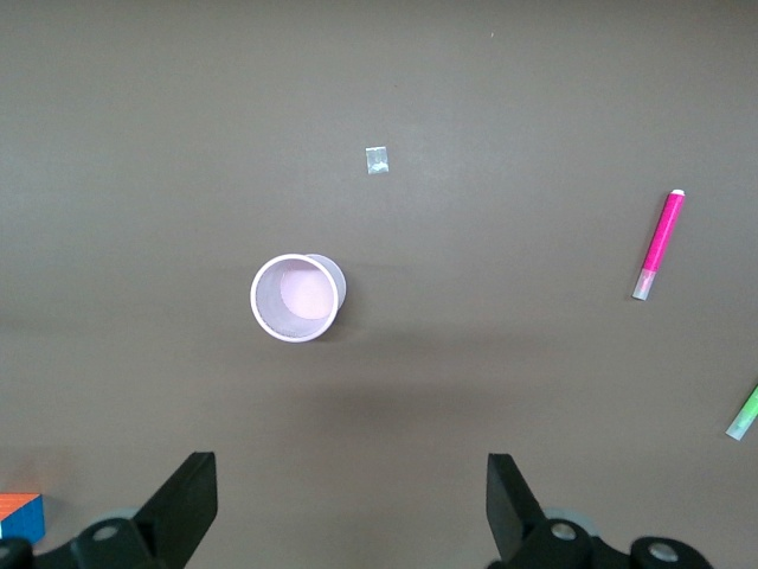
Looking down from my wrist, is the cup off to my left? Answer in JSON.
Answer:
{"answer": true}
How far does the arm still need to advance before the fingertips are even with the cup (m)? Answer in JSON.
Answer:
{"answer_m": 0.383}
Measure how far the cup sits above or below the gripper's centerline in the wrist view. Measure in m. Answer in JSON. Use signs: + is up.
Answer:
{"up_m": 0.027}
